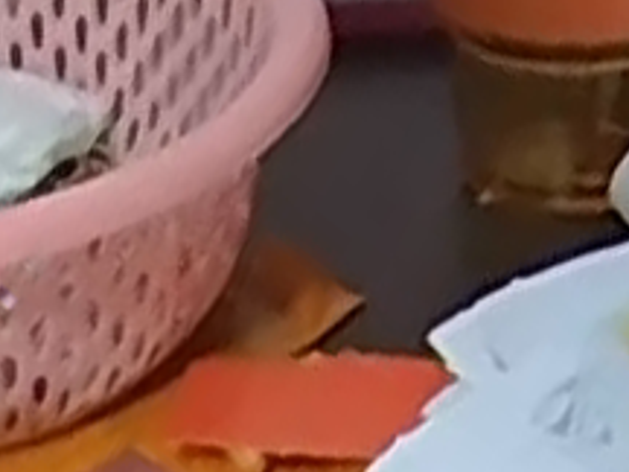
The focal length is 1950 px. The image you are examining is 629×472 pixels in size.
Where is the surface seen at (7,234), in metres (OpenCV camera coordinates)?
(-0.070, 0.000, 0.441)

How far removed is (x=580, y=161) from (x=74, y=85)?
0.155 meters

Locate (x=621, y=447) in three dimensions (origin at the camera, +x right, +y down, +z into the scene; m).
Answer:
(0.070, 0.049, 0.454)

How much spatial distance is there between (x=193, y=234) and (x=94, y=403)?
49mm

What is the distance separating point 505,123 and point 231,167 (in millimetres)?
124

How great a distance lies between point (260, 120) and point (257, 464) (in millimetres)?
90

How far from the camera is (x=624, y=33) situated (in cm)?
53.6

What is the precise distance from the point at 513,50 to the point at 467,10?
0.056 feet

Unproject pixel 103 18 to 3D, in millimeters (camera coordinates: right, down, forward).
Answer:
(-64, -66, 591)

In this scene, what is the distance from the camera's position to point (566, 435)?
45.4cm

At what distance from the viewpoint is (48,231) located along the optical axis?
1.464 feet

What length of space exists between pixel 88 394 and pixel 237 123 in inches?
3.05

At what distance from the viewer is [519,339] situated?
474 millimetres

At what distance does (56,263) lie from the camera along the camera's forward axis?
44.9cm

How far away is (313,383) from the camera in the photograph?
0.499 meters

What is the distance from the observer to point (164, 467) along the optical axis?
0.473 meters

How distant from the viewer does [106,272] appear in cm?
46.2

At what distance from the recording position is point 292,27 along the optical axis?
0.513 meters
